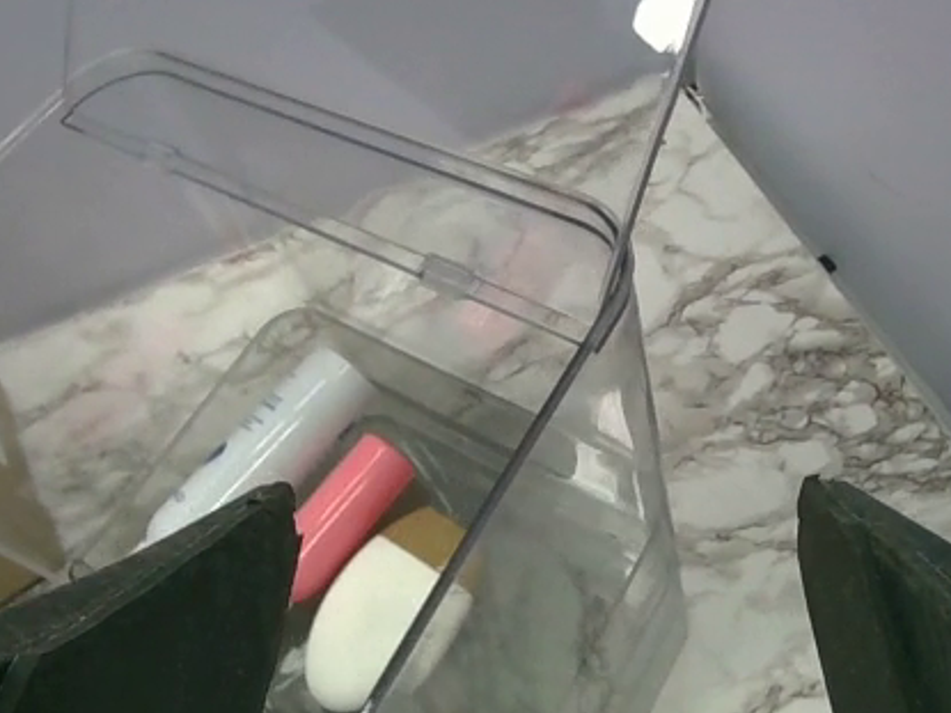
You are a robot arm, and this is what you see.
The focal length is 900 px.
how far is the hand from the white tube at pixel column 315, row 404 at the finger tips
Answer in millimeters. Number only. 336
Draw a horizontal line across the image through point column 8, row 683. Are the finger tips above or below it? above
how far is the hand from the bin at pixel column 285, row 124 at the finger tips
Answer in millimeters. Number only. 219
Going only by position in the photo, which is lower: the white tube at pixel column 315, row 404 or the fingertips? the fingertips
